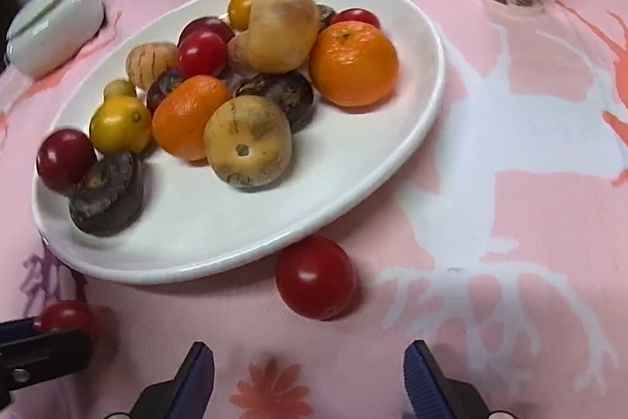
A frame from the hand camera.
To head to the brown round fruit near (248, 135), should the white plate near (197, 227) move down or up in the image? up
Is the brown round fruit near (248, 135) too wide for the fingers, given they open to 2 centimeters? yes
